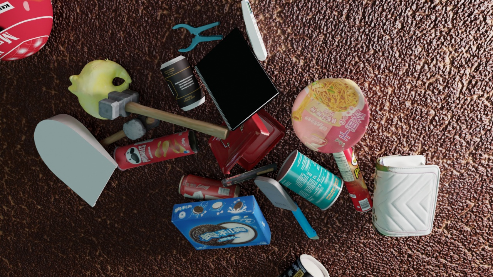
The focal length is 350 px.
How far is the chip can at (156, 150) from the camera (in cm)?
99.0
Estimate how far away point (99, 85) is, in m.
0.917
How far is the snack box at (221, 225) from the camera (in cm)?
101.2
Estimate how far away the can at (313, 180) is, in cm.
93.3
